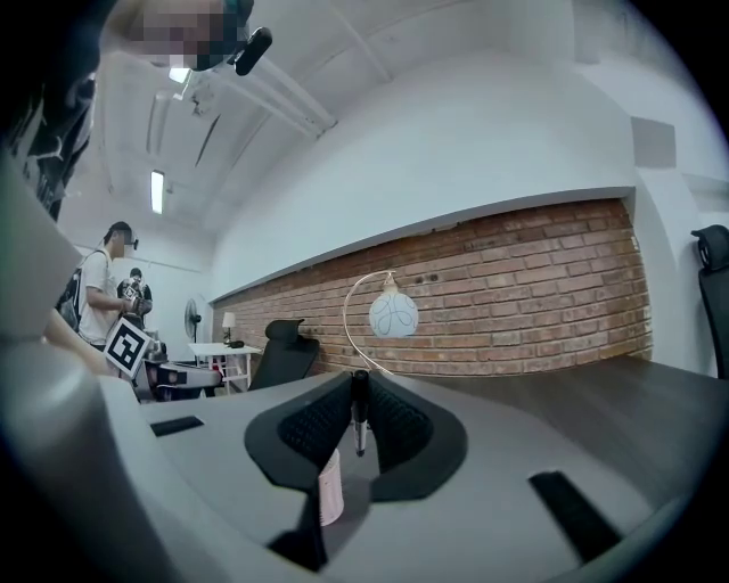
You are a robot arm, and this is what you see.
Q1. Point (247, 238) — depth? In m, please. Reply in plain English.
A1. 1.88 metres.

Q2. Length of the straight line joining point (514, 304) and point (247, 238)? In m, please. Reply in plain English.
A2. My estimate is 2.56 metres.

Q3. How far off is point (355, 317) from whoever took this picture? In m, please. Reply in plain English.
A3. 0.97 metres from the camera.

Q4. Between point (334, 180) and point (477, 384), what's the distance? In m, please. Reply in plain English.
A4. Straight line: 1.39 metres.

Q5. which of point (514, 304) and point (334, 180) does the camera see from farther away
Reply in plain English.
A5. Point (334, 180) lies farther out.

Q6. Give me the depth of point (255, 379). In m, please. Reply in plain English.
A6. Approximately 0.98 metres.

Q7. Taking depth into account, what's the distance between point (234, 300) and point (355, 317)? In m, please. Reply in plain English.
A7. approx 2.29 metres

